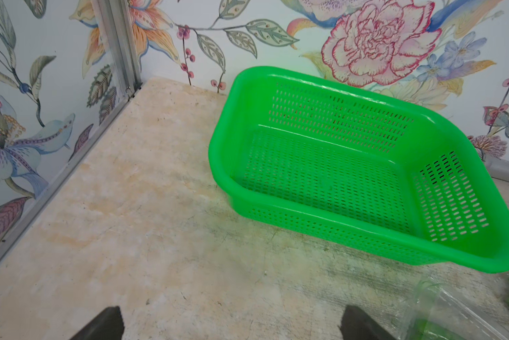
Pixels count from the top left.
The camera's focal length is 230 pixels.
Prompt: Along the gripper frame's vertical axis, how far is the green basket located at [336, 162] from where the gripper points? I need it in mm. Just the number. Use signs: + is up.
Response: -58

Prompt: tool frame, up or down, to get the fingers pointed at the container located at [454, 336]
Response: down

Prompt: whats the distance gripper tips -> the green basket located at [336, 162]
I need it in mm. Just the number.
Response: 390

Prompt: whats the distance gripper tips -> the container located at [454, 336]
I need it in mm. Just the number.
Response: 319

